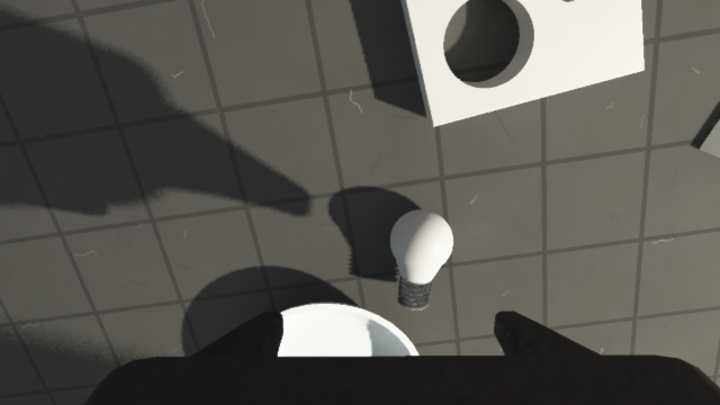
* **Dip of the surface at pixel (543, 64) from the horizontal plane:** 0 degrees
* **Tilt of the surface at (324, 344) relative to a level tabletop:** 0 degrees
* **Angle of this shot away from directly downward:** 22 degrees
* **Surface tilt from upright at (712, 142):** 89 degrees
